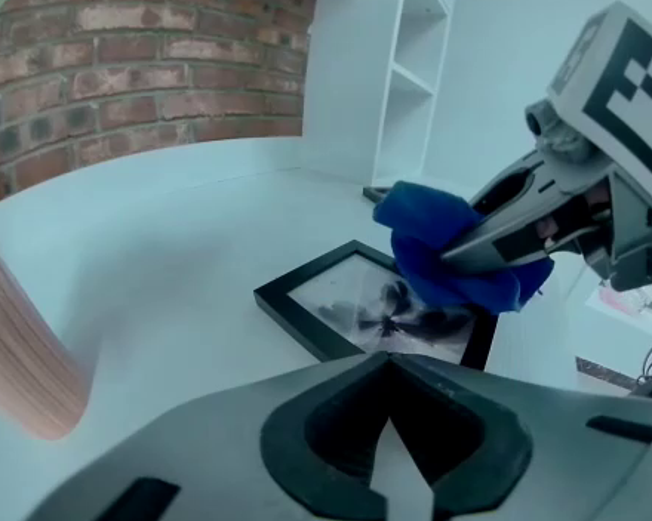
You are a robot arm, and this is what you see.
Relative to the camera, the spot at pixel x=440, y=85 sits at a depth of 51 cm.
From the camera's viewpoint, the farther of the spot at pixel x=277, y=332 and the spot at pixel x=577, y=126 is the spot at pixel x=277, y=332.
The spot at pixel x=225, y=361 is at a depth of 13 cm.
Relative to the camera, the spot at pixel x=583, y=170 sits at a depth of 5 cm.
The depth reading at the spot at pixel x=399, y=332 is 13 cm.
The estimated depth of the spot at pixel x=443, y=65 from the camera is 48 cm.
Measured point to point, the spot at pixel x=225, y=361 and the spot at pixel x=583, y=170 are 21 cm apart.
